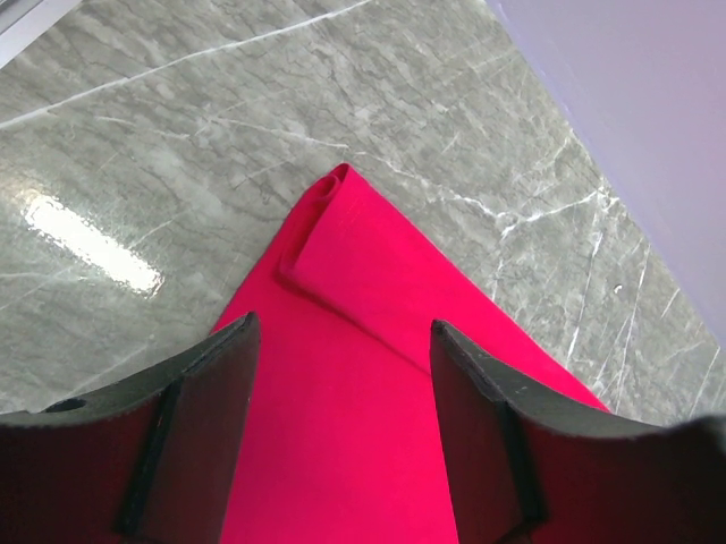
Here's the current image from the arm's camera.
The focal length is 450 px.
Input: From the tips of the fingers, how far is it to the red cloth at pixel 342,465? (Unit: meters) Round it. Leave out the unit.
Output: 0.18
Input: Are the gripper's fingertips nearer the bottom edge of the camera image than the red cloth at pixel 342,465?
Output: no
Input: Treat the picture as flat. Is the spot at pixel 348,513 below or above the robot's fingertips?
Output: below
